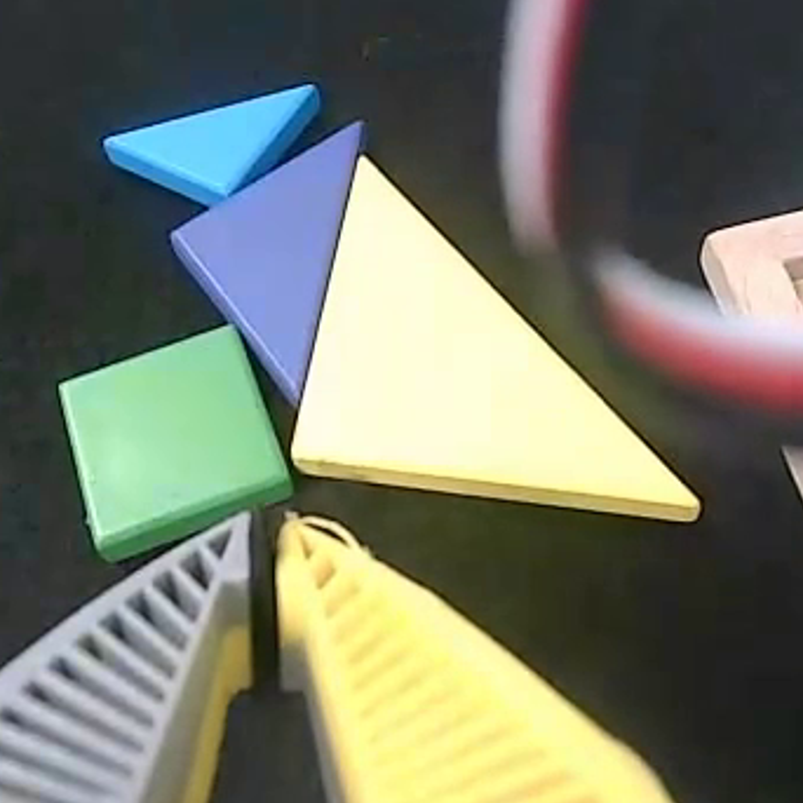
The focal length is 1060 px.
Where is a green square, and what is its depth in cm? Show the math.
Position in the image: (172, 437)
Opposite edges: (78, 476), (266, 408)
Span in the image = √((266 − 78)² + (476 − 408)²) = 200 px
Actual span ≈ 3.4 cm
Distance = focal length × actual span ÷ span in the image = 1060 × 3.4 ÷ 200 = 18.0 cm
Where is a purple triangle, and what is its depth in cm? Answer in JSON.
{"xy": [275, 240], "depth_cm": 20.0}
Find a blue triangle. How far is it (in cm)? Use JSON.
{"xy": [219, 144], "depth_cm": 21.4}
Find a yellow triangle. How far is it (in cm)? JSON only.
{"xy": [447, 374], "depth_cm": 18.0}
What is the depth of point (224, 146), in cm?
21.3
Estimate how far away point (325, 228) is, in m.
0.20
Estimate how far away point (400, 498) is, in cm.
17.8
